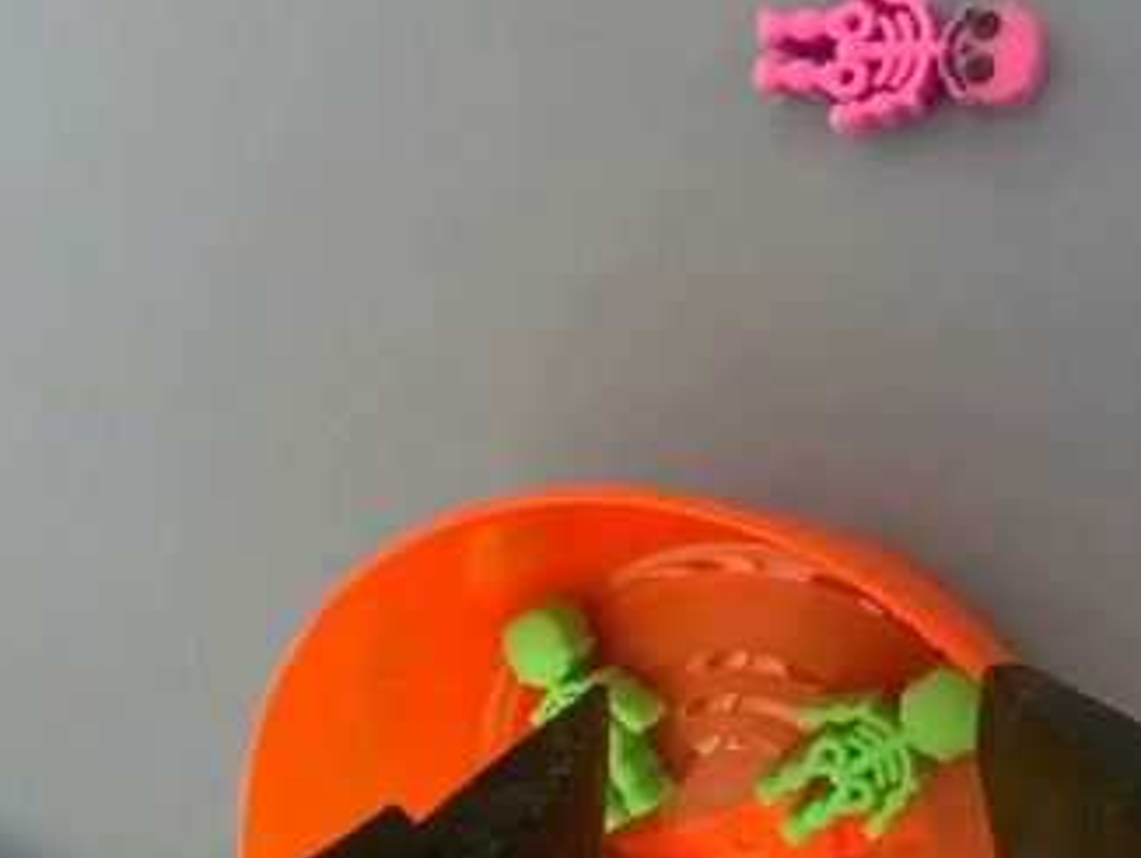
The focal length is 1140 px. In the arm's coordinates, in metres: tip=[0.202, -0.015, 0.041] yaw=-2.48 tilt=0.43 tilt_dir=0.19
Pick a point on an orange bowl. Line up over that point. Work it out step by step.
Orange bowl: pixel (754, 611)
Going straight down, the gripper lands at: (885, 606)
Gap right in the image ≈ -0.019 m
Gap up in the image ≈ -0.002 m
Image right, in the arm's axes = (cos(yaw), sin(yaw)) = (cos(-2.48), sin(-2.48)) = (-0.789, -0.614)
Image up, in the arm's axes = (-sin(yaw), cos(yaw)) = (0.614, -0.789)
Move = gap right · image right + gap up · image up = -0.019 · (-0.789, -0.614) + (-0.002) · (0.614, -0.789) = (0.014, 0.013) m
Goal = tip + move = (0.202, -0.015) + (0.014, 0.013) = (0.216, -0.002) m
Distance to move = √(0.014² + 0.013²) = 0.019 m
Lined up before the move (within 0.02 m)? 0.019 < 0.02, so yes
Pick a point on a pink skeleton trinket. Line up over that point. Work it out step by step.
Pink skeleton trinket: pixel (862, 50)
Going straight down, the gripper lands at: (885, 606)
Gap right in the image ≈ -0.002 m
Gap up in the image ≈ 0.071 m
Image right, in the arm's axes = (cos(yaw), sin(yaw)) = (cos(-2.48), sin(-2.48)) = (-0.789, -0.614)
Image up, in the arm's axes = (-sin(yaw), cos(yaw)) = (0.614, -0.789)
Move = gap right · image right + gap up · image up = -0.002 · (-0.789, -0.614) + 0.071 · (0.614, -0.789) = (0.045, -0.055) m
Goal = tip + move = (0.202, -0.015) + (0.045, -0.055) = (0.247, -0.070) m
Distance to move = √(0.045² + (-0.055)²) = 0.071 m
Lined up before the move (within 0.02 m)? 0.071 ≥ 0.02, so no
